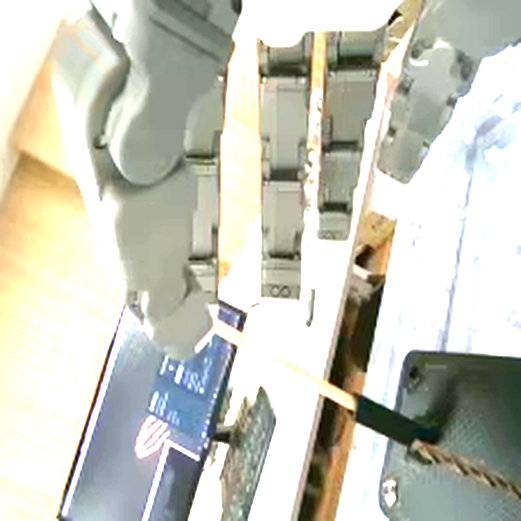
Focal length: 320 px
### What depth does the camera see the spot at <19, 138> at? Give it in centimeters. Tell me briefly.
About 228.5 cm from the camera.

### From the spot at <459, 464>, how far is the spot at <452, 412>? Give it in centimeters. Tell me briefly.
Looks like 7.8 cm.

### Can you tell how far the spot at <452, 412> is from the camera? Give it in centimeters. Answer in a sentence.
It's 14.8 cm away.

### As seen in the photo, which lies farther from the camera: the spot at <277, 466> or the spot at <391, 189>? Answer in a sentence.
That would be the spot at <391, 189>.

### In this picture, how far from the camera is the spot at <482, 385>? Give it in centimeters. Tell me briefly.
Estimated at 13.6 cm.

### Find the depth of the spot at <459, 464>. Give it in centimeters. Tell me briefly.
Around 8.1 cm.

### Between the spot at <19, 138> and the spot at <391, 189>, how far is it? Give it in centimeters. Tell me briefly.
Around 266.3 cm, point to point.

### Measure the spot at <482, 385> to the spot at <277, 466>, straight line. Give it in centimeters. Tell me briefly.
48.7 cm or so.

